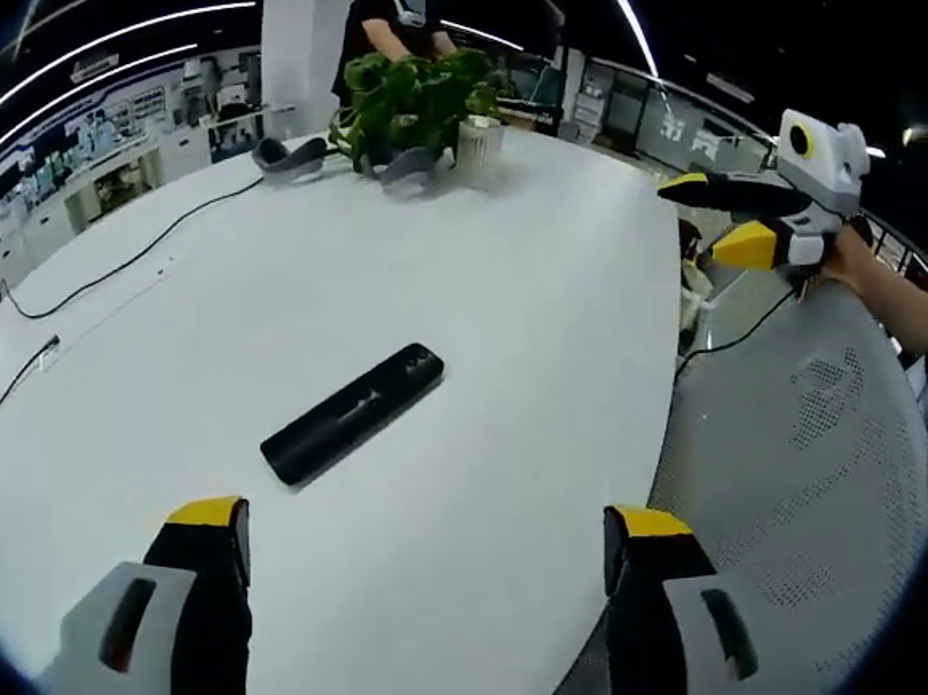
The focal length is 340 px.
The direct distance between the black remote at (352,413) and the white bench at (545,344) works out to 186 millimeters.
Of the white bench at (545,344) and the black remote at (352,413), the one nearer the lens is the black remote.
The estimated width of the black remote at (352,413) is 40 millimeters.
